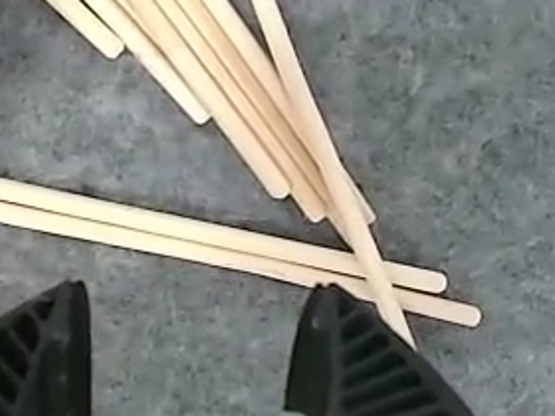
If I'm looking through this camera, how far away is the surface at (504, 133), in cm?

25.4 centimeters

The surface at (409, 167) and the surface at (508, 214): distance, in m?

0.032 meters

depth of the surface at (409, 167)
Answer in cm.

24.8 centimeters

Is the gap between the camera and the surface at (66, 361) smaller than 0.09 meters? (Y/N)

N

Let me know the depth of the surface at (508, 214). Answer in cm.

25.7 centimeters

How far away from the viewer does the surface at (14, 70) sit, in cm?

22.1 centimeters

